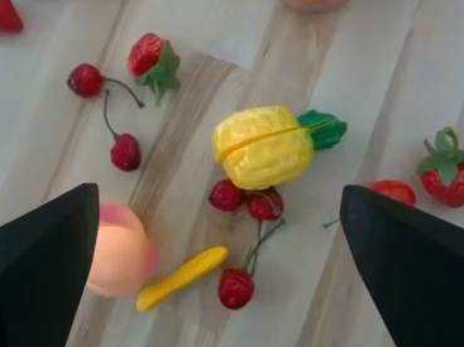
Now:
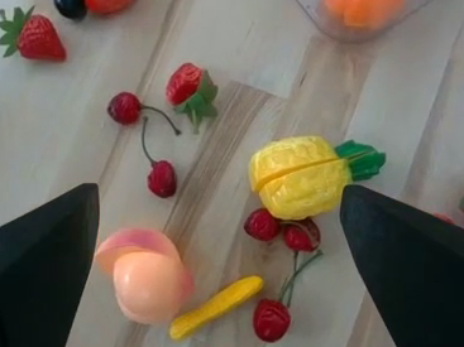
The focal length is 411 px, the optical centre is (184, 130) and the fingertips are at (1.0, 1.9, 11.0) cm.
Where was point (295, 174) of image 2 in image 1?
[257, 144]
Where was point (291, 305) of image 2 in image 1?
[255, 274]
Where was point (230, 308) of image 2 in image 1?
[195, 279]
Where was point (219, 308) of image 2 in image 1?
[184, 279]
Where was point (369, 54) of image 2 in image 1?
[331, 24]
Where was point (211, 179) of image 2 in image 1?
[176, 152]
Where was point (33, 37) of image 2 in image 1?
out of view
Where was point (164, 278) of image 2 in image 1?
[130, 251]
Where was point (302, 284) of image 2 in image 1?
[266, 253]
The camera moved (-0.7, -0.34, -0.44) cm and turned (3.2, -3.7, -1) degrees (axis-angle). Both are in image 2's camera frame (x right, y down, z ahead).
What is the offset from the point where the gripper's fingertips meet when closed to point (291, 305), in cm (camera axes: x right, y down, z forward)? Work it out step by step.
In image 1: (255, 274)
Lens distortion: small
With the camera's turn undone = (255, 274) rotated by (-3.2, 3.7, 1) degrees = (282, 304)
Parallax in x = 282 - 291 = -9 px, too small to triangulate
Estimated depth ≈ 25.4 cm
Right of the camera ≈ 6.7 cm
Down from the camera ≈ 11.0 cm
Offset = (right, down, depth) - fingertips = (6.7, 11.0, 25.4) - (1.0, 1.9, 11.0) = (5.7, 9.1, 14.4) cm
Between the fingers? no
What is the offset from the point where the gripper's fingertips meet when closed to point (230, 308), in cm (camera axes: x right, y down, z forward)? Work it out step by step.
In image 1: (195, 279)
Lens distortion: small
With the camera's turn undone = (195, 279) rotated by (-3.2, 3.7, 1) degrees = (219, 307)
Parallax in x = 219 - 230 = -11 px
Pixels from centre = 219 - 184 = 35 px
Depth = (focal length × move right - pixels from centre × move ahead) / parallax = (411 × (-0.7) - 35 × (-0.44)) / (-11) = (-287.7 - (-15.4)) / (-11) = -272.3 / (-11) = 24.8 cm
Right of the camera = (x - centre x) × depth / focal length = (230 - 184) × 24.8 / 411 = 2.8 cm
Down from the camera = (y - centre y) × depth / focal length = (308 - 130) × 24.8 / 411 = 10.7 cm
Offset = (right, down, depth) - fingertips = (2.8, 10.7, 24.8) - (1.0, 1.9, 11.0) = (1.8, 8.8, 13.8) cm
Between the fingers? no
